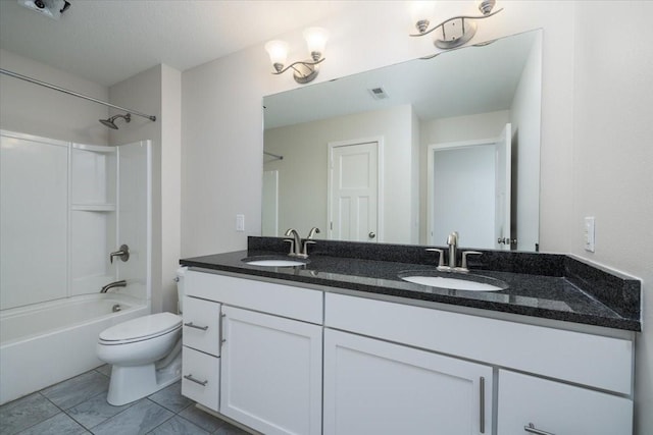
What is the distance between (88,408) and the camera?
1.55 metres

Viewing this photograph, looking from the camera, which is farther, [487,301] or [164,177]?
[164,177]

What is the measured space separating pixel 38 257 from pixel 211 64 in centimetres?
202

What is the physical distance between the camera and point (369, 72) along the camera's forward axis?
1.54 metres

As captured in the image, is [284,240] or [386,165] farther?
[284,240]

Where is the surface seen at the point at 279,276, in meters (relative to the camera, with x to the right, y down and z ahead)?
(-0.19, 0.24, 1.15)

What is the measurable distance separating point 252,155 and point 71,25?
1.34 metres

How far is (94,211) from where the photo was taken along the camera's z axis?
2514 mm

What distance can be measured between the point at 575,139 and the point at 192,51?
2332mm

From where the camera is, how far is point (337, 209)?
1683 millimetres

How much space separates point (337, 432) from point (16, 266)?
8.54ft

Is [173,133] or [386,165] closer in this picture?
[386,165]

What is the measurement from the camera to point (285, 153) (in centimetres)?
186

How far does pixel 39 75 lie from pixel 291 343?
2.91 meters

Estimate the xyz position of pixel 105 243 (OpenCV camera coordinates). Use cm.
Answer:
(-204, 25, 258)

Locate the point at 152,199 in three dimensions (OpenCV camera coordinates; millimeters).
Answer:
(-1409, -149, 2260)

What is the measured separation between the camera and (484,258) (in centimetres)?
125

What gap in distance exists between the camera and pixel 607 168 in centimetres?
81

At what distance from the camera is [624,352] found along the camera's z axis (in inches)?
25.5

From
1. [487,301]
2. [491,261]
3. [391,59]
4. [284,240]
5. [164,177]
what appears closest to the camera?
[487,301]

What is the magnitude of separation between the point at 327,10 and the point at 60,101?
239cm

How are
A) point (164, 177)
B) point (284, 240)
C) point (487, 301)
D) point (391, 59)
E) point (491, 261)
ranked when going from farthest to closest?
1. point (164, 177)
2. point (284, 240)
3. point (391, 59)
4. point (491, 261)
5. point (487, 301)

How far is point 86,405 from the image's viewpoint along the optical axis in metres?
1.57
